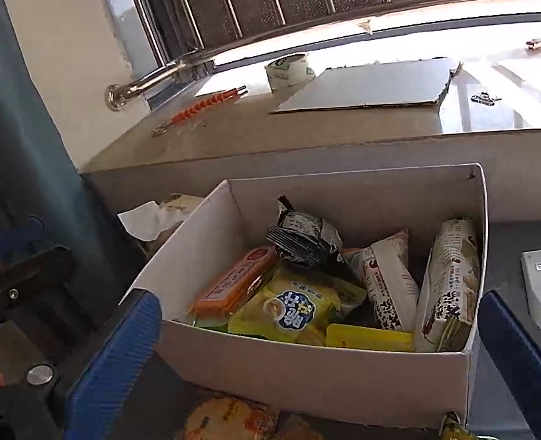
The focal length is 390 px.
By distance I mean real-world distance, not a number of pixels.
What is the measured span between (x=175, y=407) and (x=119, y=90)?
746 mm

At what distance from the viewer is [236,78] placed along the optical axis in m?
0.954

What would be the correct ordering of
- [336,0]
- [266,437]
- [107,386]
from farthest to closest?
[336,0], [266,437], [107,386]

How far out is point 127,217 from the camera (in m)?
0.513

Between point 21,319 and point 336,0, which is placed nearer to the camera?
point 336,0

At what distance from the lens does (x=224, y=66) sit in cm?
109.7

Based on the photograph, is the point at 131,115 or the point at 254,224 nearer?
the point at 254,224

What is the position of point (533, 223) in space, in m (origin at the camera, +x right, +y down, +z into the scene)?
(0.309, 0.011, 0.380)

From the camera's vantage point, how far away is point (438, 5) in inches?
24.92

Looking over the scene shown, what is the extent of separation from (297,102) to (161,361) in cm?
44.3

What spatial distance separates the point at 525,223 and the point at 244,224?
348 millimetres

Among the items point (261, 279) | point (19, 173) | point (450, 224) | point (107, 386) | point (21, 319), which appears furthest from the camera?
point (21, 319)

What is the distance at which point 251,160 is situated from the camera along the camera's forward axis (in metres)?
0.511

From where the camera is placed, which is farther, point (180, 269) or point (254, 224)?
point (254, 224)

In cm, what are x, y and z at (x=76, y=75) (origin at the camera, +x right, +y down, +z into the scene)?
(-44.6, -30.9, 74.1)

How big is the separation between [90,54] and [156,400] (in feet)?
2.491

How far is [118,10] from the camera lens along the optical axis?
0.835 metres

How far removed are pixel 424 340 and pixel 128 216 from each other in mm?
417

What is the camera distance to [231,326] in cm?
34.4

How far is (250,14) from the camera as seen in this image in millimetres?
843

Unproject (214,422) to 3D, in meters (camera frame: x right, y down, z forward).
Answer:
(-0.054, 0.183, 0.310)

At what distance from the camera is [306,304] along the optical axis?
346mm

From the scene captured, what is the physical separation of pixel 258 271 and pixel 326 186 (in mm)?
115
